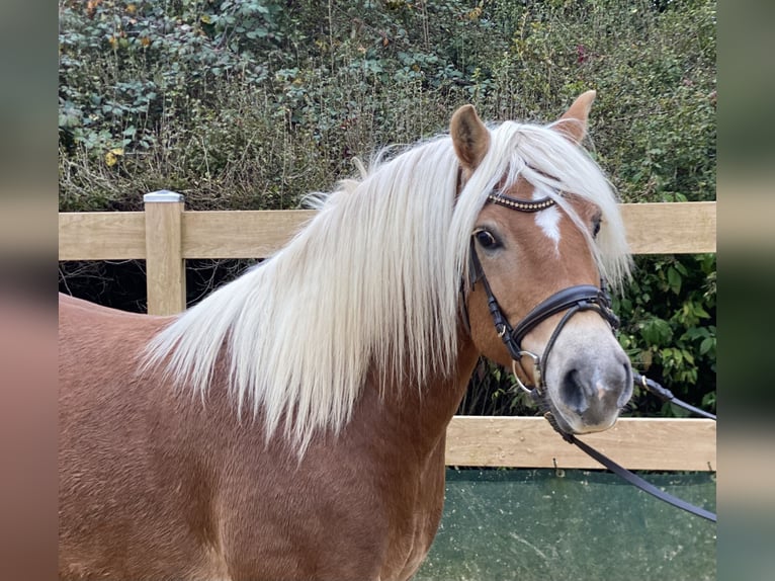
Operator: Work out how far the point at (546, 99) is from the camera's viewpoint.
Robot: Approx. 405.3 centimeters.
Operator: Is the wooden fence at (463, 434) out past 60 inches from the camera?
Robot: Yes.
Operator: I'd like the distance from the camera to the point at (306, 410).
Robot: Approx. 182.7 centimeters.
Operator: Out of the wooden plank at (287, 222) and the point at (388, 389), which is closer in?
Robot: The point at (388, 389).
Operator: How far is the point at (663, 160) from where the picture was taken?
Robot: Approx. 378.7 centimeters.
